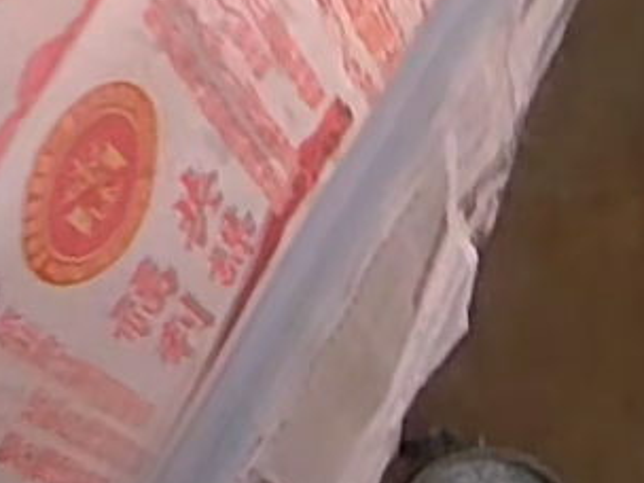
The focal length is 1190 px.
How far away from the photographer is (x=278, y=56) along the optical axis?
0.649m

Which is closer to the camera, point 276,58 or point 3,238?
point 3,238

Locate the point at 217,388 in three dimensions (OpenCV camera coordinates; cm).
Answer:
(-6.4, 9.0, 73.1)

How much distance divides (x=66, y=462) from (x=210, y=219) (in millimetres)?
148

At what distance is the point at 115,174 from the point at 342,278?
307 millimetres

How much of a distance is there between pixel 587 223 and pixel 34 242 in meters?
2.016

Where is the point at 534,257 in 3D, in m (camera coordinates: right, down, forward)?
(0.429, 0.031, 2.443)

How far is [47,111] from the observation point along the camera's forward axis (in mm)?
489

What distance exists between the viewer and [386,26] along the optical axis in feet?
2.443

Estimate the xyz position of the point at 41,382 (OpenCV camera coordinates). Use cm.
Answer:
(-13.3, 6.7, 56.4)

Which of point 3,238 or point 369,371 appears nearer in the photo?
point 3,238

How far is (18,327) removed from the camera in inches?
20.73

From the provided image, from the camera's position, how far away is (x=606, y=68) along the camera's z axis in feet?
7.847

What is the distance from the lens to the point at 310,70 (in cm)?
68.1

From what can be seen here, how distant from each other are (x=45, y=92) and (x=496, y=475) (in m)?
1.008

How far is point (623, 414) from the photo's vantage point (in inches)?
88.35

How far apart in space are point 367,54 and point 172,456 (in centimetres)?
27.4

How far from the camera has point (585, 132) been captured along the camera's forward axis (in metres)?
2.403

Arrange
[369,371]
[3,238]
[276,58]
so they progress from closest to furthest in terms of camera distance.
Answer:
[3,238] < [276,58] < [369,371]

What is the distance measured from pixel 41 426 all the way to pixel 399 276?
411mm

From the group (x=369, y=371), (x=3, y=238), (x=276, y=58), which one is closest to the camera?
(x=3, y=238)

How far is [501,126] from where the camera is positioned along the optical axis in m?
1.026
